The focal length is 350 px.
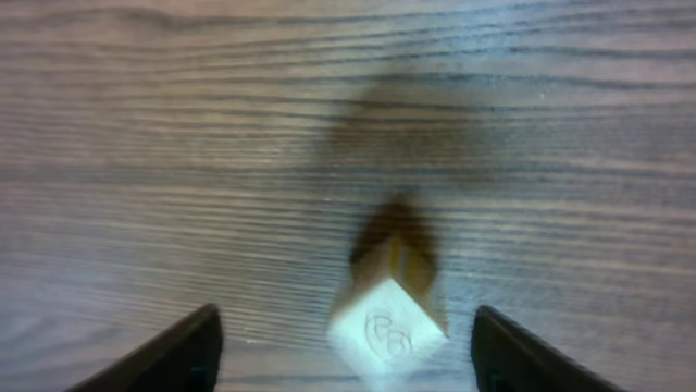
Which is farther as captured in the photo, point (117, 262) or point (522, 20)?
point (117, 262)

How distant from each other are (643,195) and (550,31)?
0.066 metres

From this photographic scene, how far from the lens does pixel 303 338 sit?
0.168m

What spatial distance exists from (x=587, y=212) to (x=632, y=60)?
52mm

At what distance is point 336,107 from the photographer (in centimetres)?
13.8

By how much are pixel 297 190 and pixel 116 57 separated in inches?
3.90

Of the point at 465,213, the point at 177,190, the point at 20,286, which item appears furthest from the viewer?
the point at 20,286

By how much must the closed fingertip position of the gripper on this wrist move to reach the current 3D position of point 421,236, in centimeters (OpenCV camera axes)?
(3.1, -1.8, 4.9)

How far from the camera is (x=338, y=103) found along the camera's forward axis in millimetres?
137

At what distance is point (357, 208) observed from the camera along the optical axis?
14.6 centimetres

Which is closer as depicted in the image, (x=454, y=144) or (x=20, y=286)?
(x=454, y=144)

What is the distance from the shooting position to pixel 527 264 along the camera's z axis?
0.137 metres

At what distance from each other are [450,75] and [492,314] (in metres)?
0.083

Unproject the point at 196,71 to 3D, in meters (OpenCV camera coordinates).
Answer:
(-0.062, -0.052, 0.147)

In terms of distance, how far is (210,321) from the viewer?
0.086m

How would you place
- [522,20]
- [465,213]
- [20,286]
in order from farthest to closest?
[20,286] → [465,213] → [522,20]

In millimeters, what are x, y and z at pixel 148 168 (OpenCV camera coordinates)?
(-92, -12, 164)

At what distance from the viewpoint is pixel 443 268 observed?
14.5cm

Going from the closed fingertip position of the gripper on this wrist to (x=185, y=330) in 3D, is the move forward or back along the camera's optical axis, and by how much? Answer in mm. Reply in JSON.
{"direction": "back", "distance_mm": 20}

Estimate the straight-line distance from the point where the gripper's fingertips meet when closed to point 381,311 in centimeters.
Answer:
2.3

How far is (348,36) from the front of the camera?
131mm

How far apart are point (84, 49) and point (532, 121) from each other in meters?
0.190

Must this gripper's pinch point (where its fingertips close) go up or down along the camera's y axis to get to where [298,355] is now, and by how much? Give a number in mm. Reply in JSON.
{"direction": "down", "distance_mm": 44}

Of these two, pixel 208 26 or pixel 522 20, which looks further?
pixel 208 26

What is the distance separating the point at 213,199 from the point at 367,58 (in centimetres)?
9.1

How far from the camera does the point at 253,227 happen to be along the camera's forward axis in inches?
6.27

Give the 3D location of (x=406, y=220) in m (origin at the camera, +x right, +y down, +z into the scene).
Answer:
(0.025, 0.010, 0.143)
